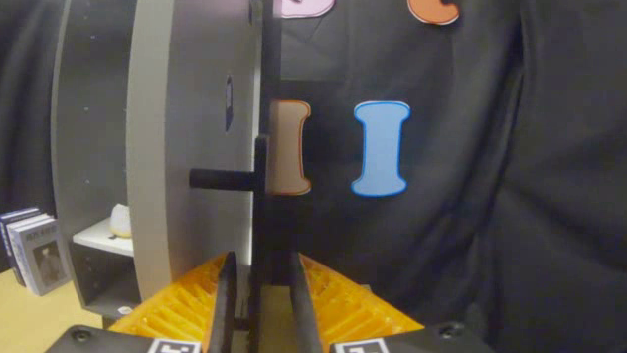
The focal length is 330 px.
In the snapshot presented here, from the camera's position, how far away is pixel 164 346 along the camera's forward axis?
0.07 meters

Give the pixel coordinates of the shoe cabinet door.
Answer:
(191, 86)

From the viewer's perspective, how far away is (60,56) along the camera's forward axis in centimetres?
40.2

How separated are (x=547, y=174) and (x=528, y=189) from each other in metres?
0.09

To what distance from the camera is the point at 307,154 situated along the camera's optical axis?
0.97 metres

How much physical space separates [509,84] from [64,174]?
3.777 feet

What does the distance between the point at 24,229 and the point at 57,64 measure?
53.4 cm

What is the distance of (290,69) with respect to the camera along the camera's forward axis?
902 millimetres

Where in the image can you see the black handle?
[223,179]

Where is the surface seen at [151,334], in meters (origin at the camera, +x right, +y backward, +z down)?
(-0.050, -0.087, 0.063)

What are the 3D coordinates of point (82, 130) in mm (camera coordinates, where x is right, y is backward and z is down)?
(-447, -516, -86)

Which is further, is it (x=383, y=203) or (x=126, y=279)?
(x=383, y=203)

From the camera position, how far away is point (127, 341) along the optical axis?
0.236 ft

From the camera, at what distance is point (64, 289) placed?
71.5 centimetres

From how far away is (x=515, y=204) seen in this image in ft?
2.71

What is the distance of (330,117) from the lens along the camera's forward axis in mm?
934

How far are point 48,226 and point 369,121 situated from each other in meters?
0.99

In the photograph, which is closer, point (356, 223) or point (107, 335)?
point (107, 335)

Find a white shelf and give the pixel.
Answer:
(104, 238)

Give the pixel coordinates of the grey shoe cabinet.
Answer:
[91, 104]

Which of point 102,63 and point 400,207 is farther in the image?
point 400,207
